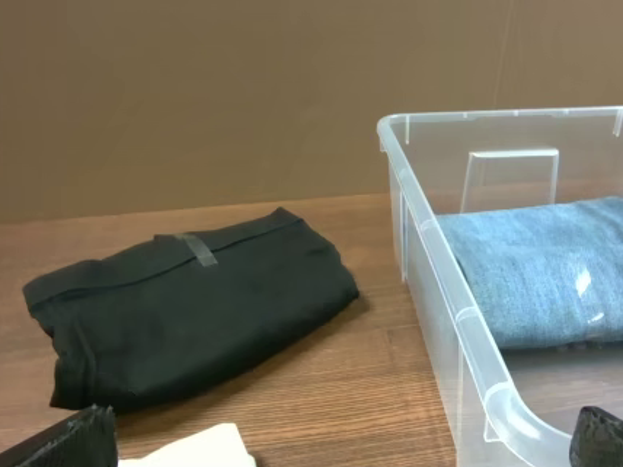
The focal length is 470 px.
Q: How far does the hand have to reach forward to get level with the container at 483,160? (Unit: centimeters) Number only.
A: 39.3
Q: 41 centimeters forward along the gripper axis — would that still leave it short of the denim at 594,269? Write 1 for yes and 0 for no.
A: 0
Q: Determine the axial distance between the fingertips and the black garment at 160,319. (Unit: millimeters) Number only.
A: 220
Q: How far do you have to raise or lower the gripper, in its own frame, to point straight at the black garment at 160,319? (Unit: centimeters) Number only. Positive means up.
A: -11.6
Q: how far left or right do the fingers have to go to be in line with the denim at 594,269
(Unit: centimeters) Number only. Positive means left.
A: -18.0
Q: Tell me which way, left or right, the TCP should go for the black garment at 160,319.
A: left
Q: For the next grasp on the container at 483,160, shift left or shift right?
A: right
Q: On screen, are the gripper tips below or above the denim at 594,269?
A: below
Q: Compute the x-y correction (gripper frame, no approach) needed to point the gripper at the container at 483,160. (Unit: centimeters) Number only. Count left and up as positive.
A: [-13.4, -4.2]
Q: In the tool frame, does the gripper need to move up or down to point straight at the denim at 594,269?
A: down
